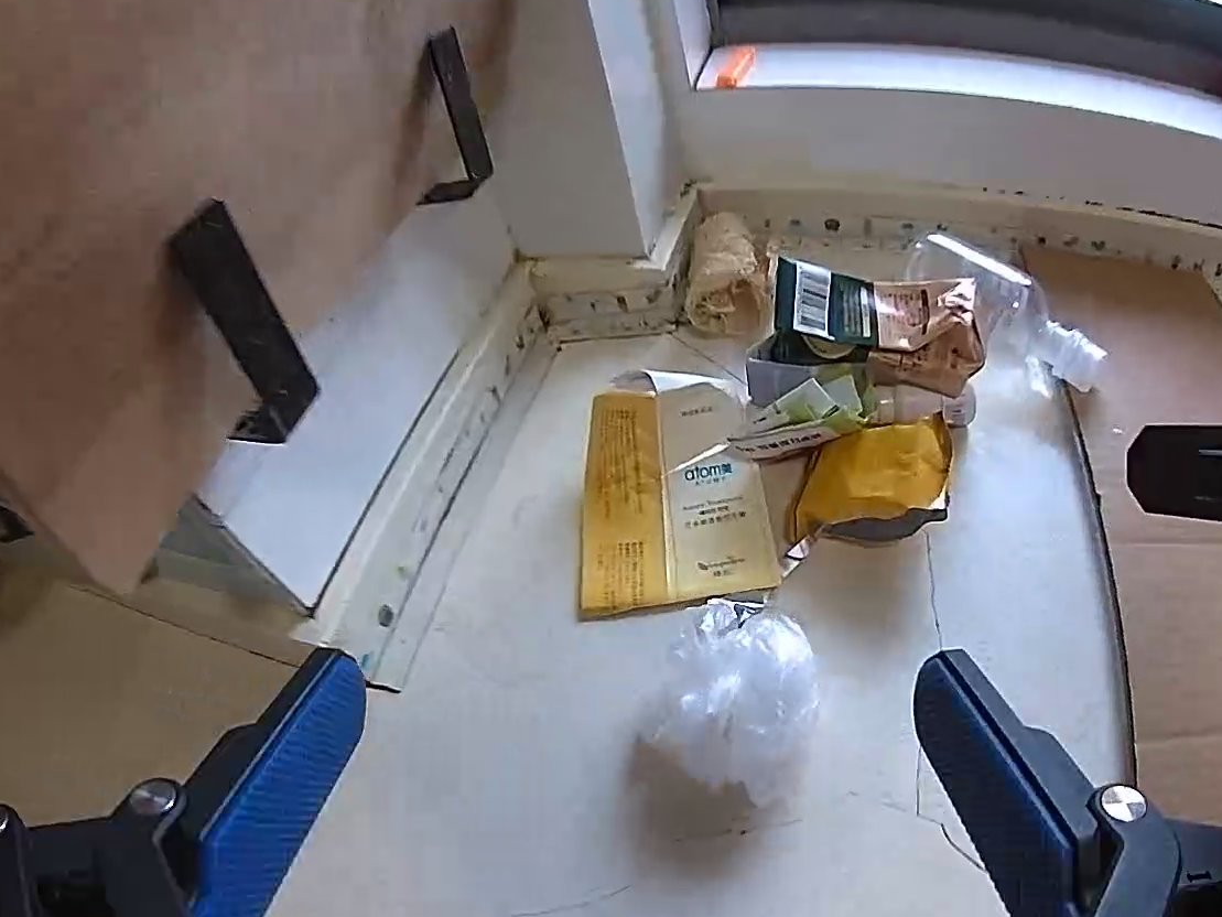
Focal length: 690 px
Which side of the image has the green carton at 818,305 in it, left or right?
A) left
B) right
B)
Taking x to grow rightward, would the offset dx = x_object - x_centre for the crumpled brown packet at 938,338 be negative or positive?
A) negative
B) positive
B)
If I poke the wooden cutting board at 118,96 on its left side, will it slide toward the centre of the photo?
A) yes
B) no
A)
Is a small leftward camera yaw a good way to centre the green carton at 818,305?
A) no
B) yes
A)
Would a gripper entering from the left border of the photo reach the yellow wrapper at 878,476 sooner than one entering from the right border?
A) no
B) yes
A)
